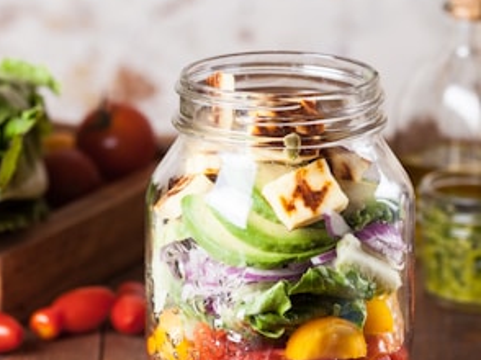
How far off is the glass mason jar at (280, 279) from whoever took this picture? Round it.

Roughly 77 centimetres.

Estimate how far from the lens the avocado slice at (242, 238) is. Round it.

I'd say 78 centimetres.

